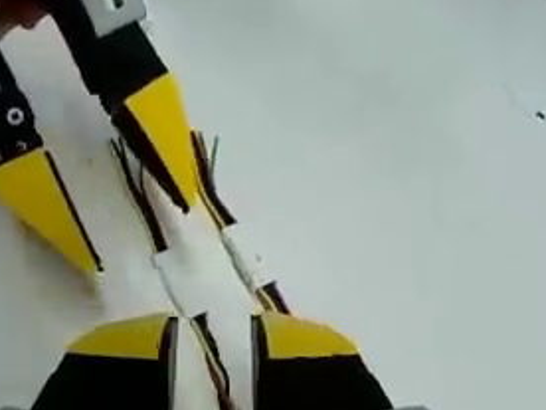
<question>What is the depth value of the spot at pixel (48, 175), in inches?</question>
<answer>4.8</answer>
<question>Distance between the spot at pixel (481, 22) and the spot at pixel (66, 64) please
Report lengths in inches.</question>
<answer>18.9</answer>
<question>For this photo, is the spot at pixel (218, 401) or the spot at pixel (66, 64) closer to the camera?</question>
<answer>spot at pixel (218, 401)</answer>
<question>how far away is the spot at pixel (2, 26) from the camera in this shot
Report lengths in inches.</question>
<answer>5.3</answer>
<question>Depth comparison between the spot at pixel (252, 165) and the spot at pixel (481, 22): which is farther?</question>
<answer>spot at pixel (481, 22)</answer>
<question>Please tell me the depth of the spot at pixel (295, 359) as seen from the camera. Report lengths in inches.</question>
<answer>3.6</answer>
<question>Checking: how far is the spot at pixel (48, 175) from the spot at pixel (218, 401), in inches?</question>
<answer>4.3</answer>
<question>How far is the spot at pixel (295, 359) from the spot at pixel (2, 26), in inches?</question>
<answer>6.4</answer>
